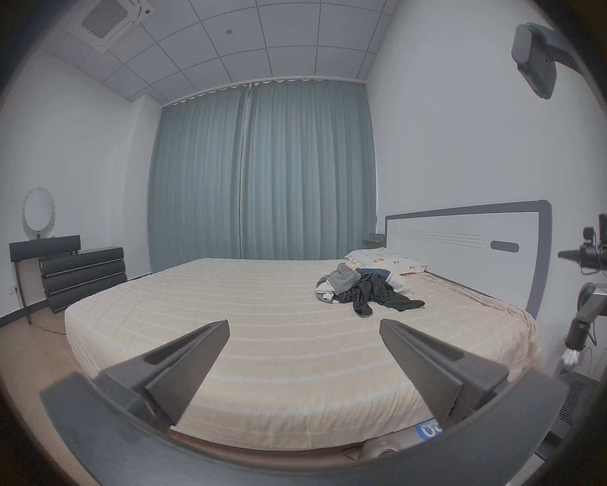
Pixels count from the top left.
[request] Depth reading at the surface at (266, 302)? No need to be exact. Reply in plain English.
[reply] Around 0.7 m.
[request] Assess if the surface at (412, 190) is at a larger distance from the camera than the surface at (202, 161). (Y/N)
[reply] N.
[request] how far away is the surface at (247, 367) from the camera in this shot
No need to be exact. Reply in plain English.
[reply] About 0.3 m from the camera.
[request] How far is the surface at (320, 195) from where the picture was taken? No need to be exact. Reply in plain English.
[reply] Its depth is about 1.9 m.
